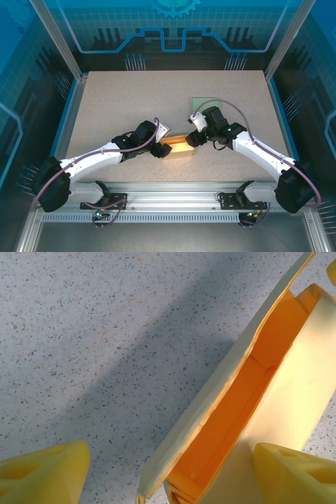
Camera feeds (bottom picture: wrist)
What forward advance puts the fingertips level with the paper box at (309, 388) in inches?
1 inch
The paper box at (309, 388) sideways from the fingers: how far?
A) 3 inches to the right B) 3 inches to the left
A
